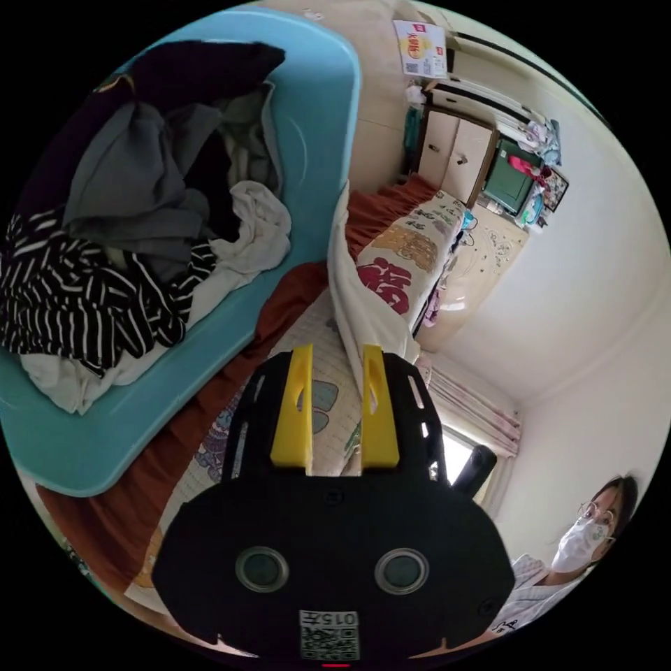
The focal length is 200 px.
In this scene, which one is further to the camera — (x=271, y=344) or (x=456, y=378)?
(x=456, y=378)

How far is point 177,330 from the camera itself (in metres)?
0.28

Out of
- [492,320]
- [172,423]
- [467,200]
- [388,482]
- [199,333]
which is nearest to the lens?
[388,482]

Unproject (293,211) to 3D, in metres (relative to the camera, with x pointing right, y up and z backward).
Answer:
(-0.105, 0.308, -0.395)

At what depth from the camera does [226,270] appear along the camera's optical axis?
0.37 meters

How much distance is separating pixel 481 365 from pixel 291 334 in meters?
3.33

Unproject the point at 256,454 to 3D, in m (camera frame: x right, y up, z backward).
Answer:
(-0.030, -0.041, -0.062)

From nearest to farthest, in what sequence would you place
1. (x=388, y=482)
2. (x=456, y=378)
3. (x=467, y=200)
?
(x=388, y=482), (x=467, y=200), (x=456, y=378)

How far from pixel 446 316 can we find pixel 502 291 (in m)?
0.83

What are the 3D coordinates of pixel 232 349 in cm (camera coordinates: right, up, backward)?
(-18.2, -1.2, -31.2)

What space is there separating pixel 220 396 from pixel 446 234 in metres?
1.05

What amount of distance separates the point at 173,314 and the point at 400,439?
1.262ft

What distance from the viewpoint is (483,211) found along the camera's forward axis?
1.33 m

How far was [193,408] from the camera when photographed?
10.44 inches

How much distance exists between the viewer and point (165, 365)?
0.866 ft

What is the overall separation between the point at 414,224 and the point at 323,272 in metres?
0.55

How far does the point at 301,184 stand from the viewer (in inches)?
13.54

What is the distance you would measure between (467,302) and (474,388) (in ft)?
4.87

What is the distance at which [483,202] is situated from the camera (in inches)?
48.24

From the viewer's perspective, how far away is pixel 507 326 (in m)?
1.99

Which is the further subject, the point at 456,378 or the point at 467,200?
the point at 456,378

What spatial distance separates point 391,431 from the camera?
0.232ft
